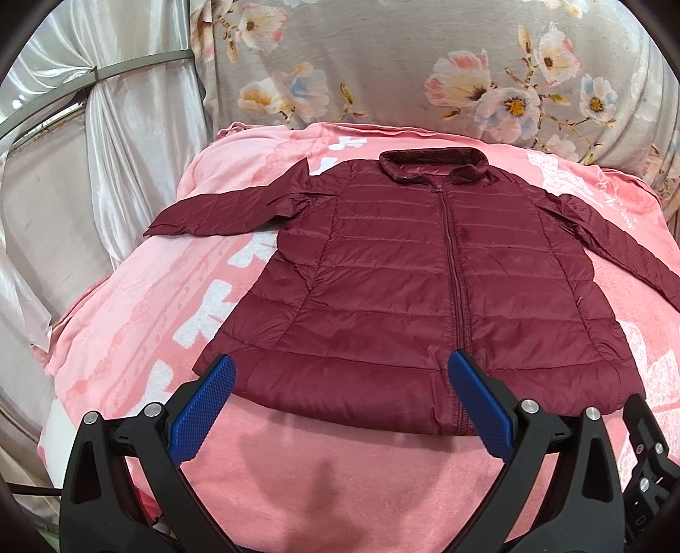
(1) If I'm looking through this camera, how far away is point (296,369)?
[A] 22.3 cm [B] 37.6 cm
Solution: A
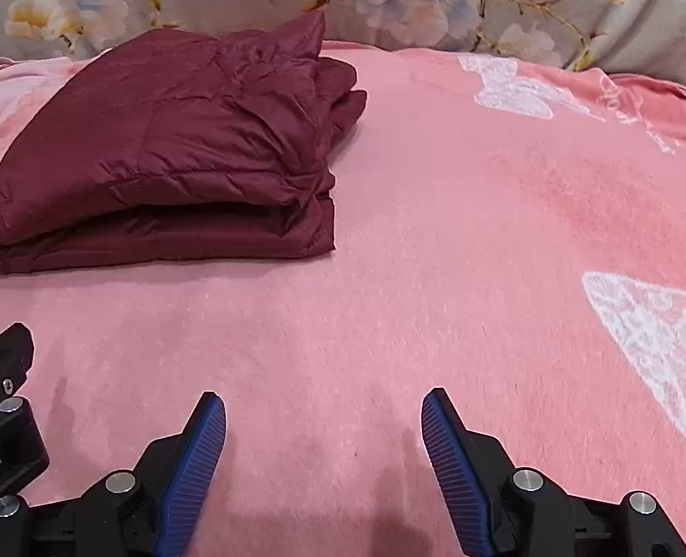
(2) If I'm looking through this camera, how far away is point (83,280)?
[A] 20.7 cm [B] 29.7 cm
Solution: A
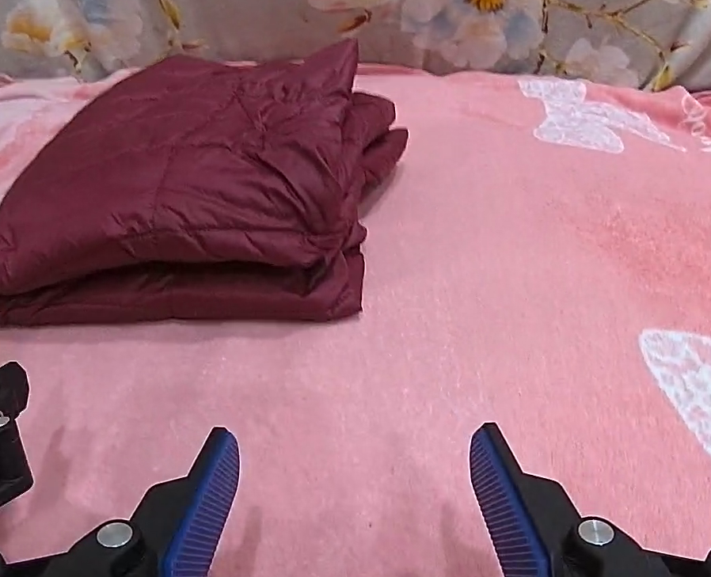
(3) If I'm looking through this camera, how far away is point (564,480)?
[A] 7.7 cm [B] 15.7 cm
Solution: B
